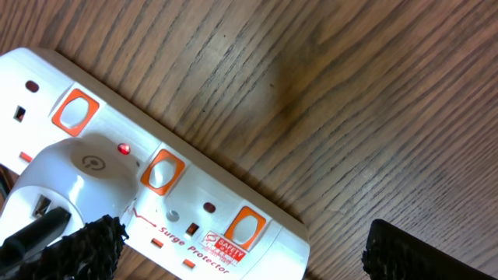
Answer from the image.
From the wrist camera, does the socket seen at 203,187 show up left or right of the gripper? Left, I think.
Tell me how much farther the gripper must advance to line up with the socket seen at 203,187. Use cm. Roughly 4cm.
